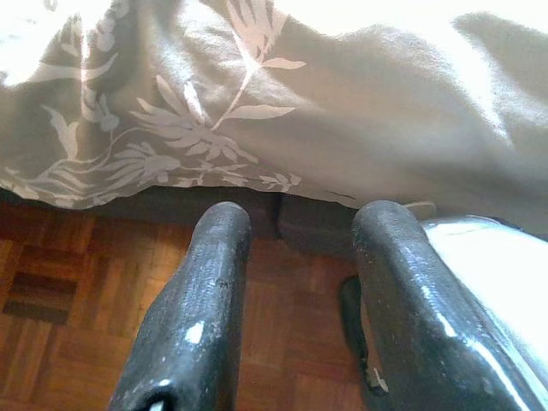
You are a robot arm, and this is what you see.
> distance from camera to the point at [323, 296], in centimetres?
About 61.7 cm.
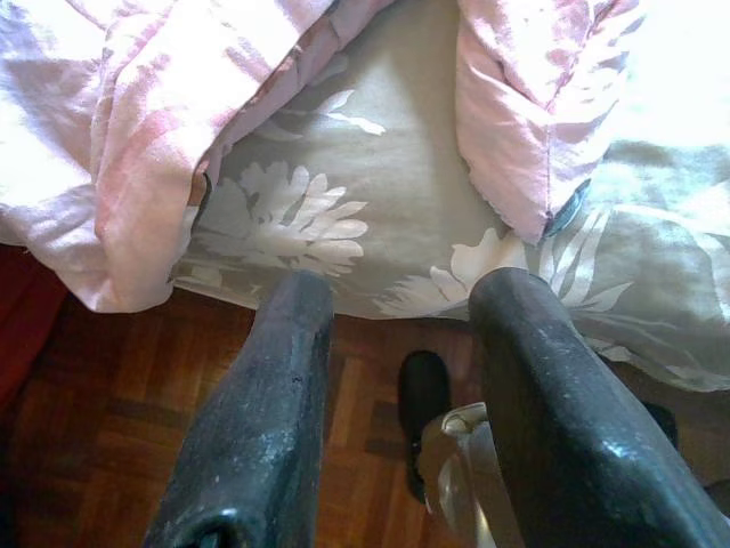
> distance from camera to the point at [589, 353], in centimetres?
About 6.8 cm.
